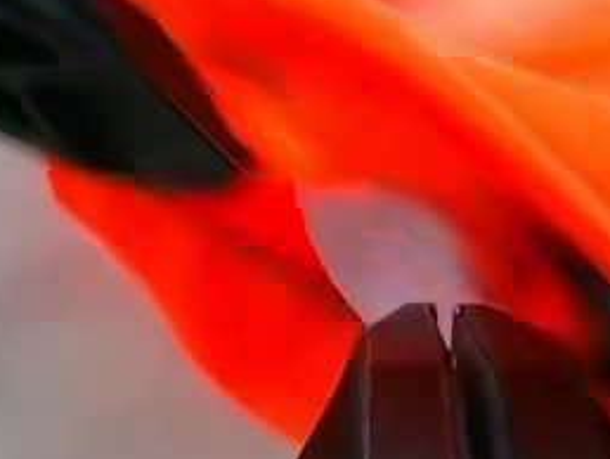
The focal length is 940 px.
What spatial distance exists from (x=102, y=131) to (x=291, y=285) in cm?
3.4

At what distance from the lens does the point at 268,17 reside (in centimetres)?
9.7

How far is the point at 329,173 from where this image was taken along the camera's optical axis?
99 mm

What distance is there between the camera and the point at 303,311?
12.2 centimetres

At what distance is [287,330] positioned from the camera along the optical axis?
4.78 inches

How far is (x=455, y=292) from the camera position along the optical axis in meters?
0.096

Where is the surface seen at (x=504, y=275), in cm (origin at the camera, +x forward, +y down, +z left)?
(9.5, 0.5, -2.1)

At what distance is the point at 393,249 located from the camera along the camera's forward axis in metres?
0.098

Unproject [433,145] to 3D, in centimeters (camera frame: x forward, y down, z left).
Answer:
(9.4, -0.8, -1.3)

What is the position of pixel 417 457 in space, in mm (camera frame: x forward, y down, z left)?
(67, 17, -8)

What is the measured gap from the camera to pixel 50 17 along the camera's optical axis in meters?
0.095

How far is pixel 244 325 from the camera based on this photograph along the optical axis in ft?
0.411

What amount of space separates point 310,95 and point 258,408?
0.140 ft

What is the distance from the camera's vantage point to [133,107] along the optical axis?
0.103 m
